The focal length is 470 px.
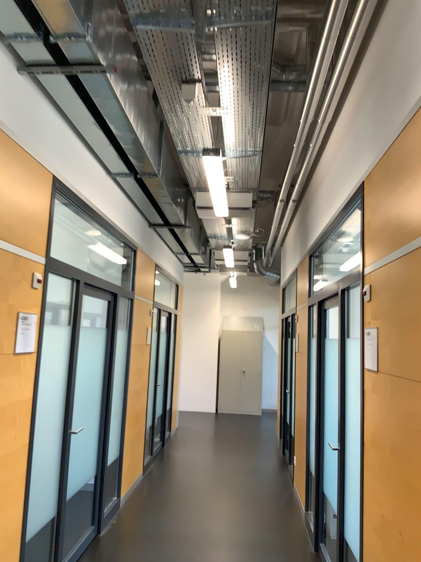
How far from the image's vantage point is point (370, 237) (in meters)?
2.28

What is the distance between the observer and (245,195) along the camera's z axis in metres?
4.77

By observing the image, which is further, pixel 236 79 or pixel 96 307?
pixel 96 307

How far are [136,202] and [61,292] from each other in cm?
181

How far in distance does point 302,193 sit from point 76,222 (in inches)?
98.9

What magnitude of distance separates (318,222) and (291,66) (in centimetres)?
132

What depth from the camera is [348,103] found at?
9.88 ft

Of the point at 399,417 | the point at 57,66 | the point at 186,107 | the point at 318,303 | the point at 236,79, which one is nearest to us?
the point at 399,417

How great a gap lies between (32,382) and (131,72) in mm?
1762

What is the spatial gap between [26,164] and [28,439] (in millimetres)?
1440

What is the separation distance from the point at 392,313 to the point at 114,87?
1.82 m

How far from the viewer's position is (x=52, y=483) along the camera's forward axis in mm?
2938

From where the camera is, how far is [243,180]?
14.5 feet

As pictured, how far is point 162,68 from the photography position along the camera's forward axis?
279 cm

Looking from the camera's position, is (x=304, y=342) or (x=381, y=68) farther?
(x=304, y=342)

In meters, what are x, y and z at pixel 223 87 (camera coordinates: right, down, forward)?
(0.09, -1.15, 2.88)

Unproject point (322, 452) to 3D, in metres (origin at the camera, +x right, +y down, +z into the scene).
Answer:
(0.93, 1.47, 3.88)

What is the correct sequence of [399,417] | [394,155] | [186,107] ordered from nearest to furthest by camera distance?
[399,417]
[394,155]
[186,107]

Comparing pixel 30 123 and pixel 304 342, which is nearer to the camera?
pixel 30 123

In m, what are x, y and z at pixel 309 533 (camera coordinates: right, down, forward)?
(0.88, 2.28, 4.13)

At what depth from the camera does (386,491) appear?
1964 mm

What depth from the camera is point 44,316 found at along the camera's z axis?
2793 mm

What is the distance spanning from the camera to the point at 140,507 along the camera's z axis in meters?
4.56
